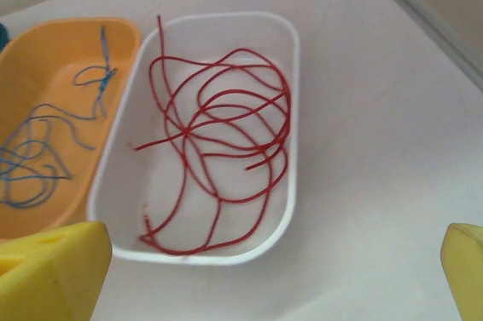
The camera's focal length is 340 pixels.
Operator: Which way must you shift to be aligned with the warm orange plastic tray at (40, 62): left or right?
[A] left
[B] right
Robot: A
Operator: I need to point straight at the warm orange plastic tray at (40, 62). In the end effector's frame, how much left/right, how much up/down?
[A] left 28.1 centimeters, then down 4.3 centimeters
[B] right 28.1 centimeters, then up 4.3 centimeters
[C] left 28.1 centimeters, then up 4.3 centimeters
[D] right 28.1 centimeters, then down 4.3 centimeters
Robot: A
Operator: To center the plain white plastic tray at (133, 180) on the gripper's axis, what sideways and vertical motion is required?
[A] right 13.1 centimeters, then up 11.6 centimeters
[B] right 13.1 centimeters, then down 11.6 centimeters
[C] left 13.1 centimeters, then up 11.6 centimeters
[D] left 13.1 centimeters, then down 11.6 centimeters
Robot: D
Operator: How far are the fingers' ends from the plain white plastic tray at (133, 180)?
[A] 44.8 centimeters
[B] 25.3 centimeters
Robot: B
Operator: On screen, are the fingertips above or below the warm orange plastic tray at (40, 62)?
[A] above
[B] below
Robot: B
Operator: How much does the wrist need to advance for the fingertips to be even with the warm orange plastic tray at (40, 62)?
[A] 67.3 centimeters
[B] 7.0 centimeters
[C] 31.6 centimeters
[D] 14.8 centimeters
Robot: C
